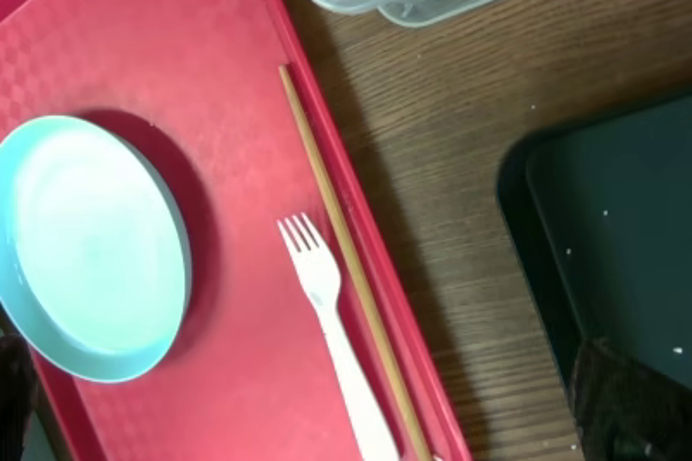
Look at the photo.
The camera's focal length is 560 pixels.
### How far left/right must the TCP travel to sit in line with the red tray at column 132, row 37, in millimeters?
108 millimeters left

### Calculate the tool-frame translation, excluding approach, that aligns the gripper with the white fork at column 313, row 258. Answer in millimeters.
5 millimeters right, then 110 millimeters down

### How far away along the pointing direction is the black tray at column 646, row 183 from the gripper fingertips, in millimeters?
147 millimeters

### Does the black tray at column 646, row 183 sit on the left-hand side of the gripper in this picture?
nope

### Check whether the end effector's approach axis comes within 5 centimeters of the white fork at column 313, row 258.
nope

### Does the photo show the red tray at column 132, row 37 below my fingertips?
nope

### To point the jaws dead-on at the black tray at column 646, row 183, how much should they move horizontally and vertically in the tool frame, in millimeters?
150 millimeters right, then 40 millimeters down

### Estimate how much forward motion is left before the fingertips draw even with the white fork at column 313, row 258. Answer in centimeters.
19.2 centimeters

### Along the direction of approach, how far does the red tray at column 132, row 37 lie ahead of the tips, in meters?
0.277 meters

